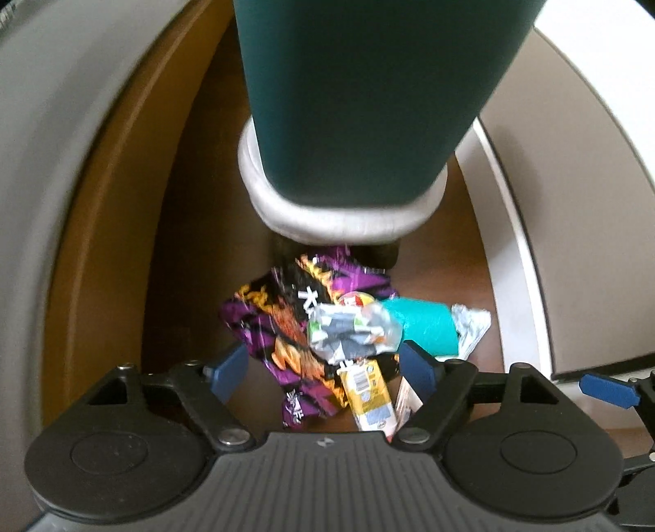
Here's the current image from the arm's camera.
Query: Check: the green bin located at column 368, row 93 nearer than 230 millimetres to camera?
Result: Yes
Query: Please tell me the depth of point column 501, row 232 as seen from the camera. Use mm.
Result: Roughly 431 millimetres
Query: Which one is less deep in the scene, point column 283, row 307 or point column 375, row 217?
Result: Point column 375, row 217
Query: Tell me how far into the scene the floor litter located at column 328, row 327 sits, measured from the camera. Use mm.
Result: Roughly 354 millimetres
Query: If I'm looking through this camera, how far away is point column 92, row 253? Use mm.
Result: Roughly 198 millimetres
